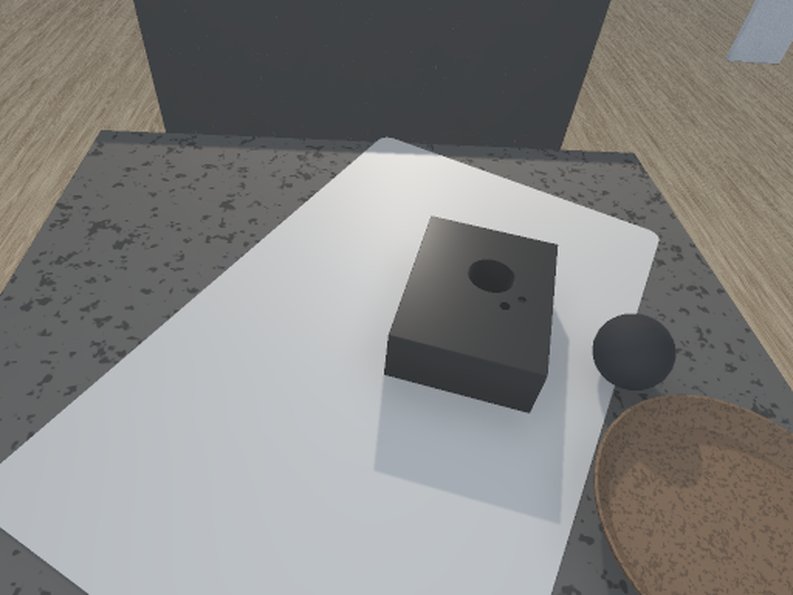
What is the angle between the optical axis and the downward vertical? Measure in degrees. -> 44
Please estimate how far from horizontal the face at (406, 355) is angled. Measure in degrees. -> 90
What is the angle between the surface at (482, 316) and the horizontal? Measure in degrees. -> 0
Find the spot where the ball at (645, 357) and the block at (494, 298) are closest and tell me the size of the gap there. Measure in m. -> 0.036
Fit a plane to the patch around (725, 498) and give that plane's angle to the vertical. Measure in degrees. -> 90
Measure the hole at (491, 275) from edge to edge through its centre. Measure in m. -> 0.037
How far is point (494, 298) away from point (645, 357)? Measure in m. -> 0.110
